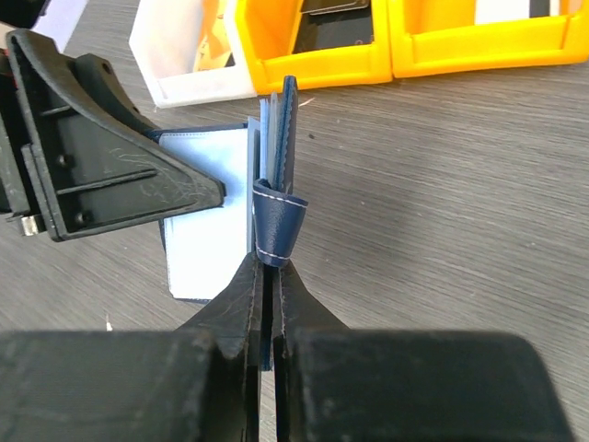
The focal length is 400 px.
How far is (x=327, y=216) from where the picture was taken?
325mm

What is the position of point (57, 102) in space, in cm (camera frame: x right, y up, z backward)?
(-11.7, 5.8, -18.9)

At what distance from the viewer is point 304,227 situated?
1.087 feet

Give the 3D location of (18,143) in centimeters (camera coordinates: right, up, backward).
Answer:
(-13.5, 3.8, -18.7)

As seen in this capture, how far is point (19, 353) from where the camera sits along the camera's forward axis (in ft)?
0.106

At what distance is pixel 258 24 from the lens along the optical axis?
330 millimetres

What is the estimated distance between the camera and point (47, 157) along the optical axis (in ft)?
0.609

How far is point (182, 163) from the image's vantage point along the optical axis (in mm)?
199

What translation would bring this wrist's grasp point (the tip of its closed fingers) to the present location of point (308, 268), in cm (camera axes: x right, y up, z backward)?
(2.1, -2.1, -17.1)

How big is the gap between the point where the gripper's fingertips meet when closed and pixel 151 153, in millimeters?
95

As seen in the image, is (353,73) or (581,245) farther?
(353,73)

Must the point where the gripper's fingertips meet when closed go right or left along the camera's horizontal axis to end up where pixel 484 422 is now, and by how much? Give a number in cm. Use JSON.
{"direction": "right", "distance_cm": 2.4}

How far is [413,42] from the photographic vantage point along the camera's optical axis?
280 mm

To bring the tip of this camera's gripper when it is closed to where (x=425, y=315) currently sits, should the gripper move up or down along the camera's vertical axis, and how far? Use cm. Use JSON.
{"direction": "down", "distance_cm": 4.8}

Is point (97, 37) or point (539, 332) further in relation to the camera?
point (97, 37)

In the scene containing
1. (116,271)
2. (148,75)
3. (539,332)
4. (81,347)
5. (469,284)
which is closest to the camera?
(81,347)

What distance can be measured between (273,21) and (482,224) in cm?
24.2

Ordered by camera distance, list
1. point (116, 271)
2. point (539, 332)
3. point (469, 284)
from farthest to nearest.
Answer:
1. point (116, 271)
2. point (469, 284)
3. point (539, 332)

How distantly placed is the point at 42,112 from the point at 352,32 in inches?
10.15

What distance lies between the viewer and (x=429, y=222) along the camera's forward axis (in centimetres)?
29.2

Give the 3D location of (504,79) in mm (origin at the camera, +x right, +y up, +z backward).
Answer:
(153, 103, -295)

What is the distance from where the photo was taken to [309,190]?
0.338m

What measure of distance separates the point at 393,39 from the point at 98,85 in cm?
19.7

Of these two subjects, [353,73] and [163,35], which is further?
[163,35]

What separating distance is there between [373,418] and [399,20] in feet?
0.964

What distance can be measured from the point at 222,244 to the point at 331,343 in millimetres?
180

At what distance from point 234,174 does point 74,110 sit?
85mm
